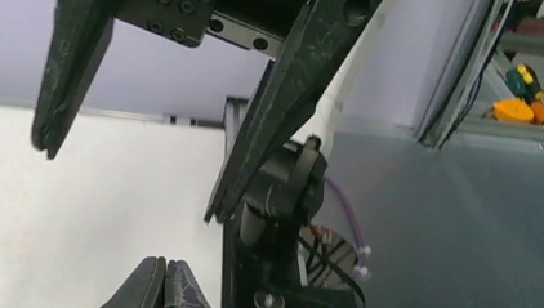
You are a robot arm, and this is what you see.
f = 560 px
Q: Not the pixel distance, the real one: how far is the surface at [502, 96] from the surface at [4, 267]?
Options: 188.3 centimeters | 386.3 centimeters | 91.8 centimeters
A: 91.8 centimeters
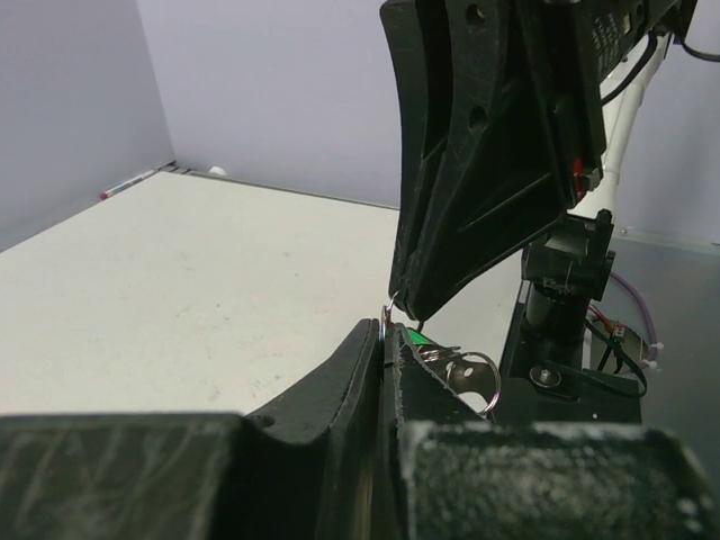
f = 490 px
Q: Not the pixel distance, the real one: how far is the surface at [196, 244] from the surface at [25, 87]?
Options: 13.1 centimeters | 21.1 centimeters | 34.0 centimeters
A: 34.0 centimeters
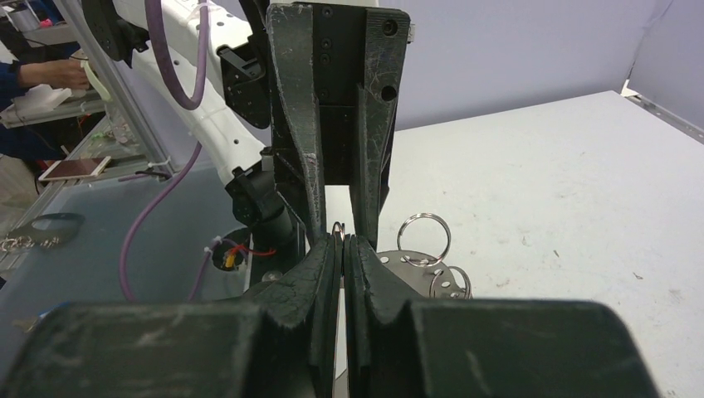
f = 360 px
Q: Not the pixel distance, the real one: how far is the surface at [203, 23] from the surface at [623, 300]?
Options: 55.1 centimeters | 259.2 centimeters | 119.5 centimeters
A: 55.1 centimeters
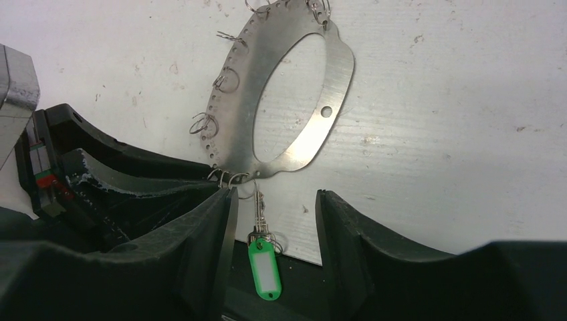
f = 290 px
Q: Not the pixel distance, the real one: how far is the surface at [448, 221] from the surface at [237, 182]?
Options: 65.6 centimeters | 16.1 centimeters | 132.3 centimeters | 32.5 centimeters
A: 16.1 centimeters
